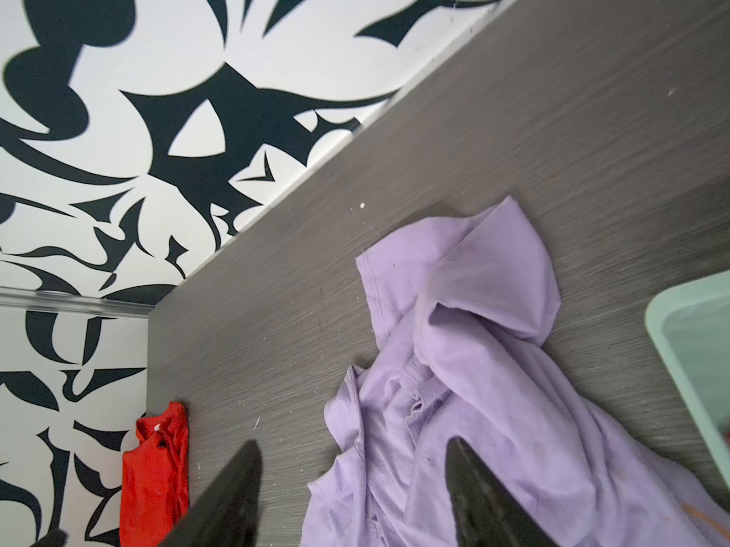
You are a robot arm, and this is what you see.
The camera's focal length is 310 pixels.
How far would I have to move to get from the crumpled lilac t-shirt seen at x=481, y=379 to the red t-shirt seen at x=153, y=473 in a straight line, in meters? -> ~0.676 m
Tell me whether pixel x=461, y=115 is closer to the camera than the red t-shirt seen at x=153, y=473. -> yes
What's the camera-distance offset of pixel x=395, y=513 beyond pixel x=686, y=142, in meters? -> ~0.057 m
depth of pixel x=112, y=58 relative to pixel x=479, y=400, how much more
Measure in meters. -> ~0.111 m
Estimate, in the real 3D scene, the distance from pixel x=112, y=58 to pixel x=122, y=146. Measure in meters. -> ~0.126 m
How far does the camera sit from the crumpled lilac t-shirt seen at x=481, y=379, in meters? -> ~0.231 m
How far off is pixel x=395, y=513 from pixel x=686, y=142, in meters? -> ~0.389 m
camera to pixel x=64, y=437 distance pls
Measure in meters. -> ~0.640 m
